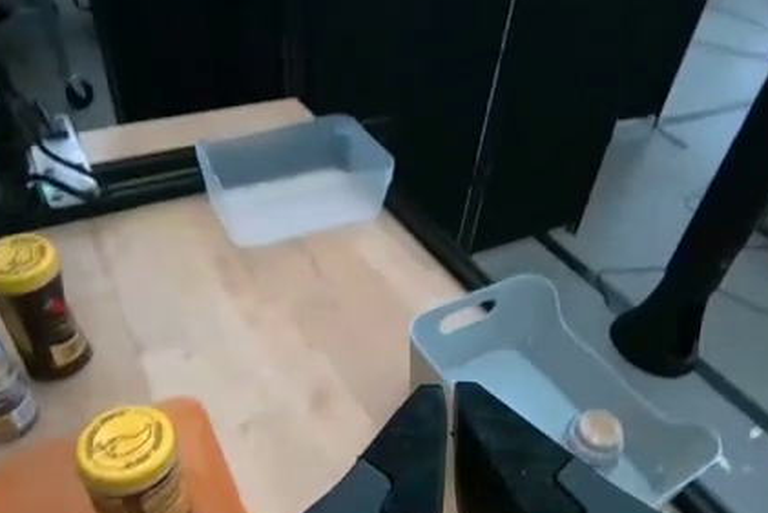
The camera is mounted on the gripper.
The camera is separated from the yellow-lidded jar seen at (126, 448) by 30 cm.
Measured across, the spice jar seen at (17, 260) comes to 4 cm.
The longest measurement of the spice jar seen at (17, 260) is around 11 cm.
